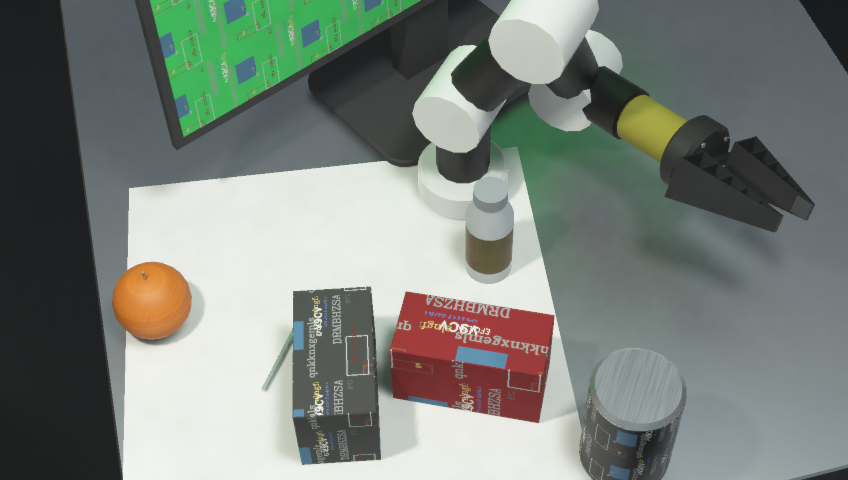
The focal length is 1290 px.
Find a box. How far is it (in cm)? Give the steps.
Pixel: (335, 376)
Opposite edges: (330, 289), (338, 462)
Span in the image = √((338 − 330)² + (462 − 289)²) = 173 px
Physical span ≈ 14.3 cm
Distance from the camera = focal length × physical span / span in the image = 1290 × 14.3 / 173 = 106.6 cm
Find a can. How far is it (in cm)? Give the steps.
Pixel: (631, 416)
Opposite edges: (585, 409), (679, 423)
Span in the image = √((679 − 585)² + (423 − 409)²) = 95 px
Physical span ≈ 7.2 cm
Distance from the camera = focal length × physical span / span in the image = 1290 × 7.2 / 95 = 97.8 cm
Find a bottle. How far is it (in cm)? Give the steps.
Pixel: (489, 232)
Opposite edges: (465, 230), (513, 230)
Span in the image = 513 − 465 = 48 px
Physical span ≈ 4.2 cm
Distance from the camera = focal length × physical span / span in the image = 1290 × 4.2 / 48 = 112.9 cm
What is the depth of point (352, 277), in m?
1.185
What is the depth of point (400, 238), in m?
1.212
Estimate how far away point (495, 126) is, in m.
1.301
